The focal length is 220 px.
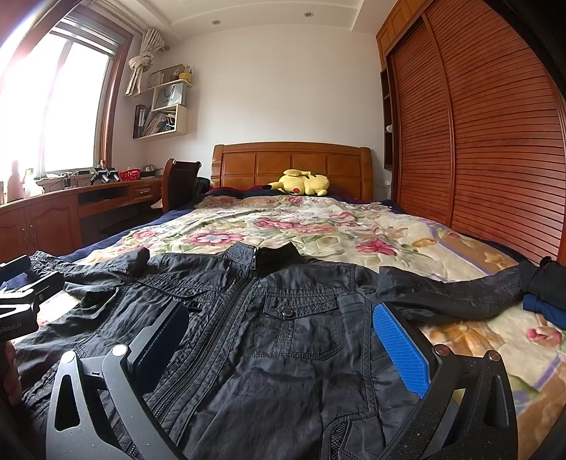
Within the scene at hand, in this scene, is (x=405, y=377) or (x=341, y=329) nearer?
(x=405, y=377)

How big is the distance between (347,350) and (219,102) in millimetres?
2223

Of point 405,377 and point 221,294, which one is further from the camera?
point 221,294

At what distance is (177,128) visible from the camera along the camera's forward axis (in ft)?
5.51

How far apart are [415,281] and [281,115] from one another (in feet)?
6.21

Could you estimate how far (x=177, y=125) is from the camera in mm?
1665

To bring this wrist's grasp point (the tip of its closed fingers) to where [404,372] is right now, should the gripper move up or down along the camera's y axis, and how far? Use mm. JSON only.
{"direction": "down", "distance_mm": 19}

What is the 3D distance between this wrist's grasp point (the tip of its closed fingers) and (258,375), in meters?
0.13

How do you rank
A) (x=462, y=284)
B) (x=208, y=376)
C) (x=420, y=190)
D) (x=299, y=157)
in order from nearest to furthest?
(x=208, y=376), (x=462, y=284), (x=420, y=190), (x=299, y=157)

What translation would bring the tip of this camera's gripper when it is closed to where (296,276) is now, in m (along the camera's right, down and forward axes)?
(0.026, 0.030, 0.273)

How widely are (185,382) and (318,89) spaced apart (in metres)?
2.20

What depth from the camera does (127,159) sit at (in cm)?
163.1

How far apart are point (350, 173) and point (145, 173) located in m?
1.95

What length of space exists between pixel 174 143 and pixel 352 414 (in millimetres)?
2387

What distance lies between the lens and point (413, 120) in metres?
1.12

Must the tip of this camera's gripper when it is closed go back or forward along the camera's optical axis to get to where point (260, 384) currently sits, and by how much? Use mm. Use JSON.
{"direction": "forward", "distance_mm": 53}

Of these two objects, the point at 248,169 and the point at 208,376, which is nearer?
the point at 208,376

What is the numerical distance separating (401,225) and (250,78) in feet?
6.23

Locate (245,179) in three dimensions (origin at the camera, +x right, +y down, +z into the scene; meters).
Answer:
(-0.310, -0.526, 1.839)

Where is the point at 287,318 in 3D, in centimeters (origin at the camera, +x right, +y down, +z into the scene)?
(0.8, 10.9, 29.4)

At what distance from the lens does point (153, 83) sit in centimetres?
154.8

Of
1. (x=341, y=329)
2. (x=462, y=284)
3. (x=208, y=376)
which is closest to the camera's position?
(x=208, y=376)

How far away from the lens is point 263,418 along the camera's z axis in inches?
5.47

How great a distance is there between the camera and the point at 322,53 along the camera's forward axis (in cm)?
154.9

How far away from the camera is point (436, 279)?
420 millimetres

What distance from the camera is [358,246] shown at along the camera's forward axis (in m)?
0.67

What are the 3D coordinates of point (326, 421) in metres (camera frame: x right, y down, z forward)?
(0.038, 0.153, 0.135)
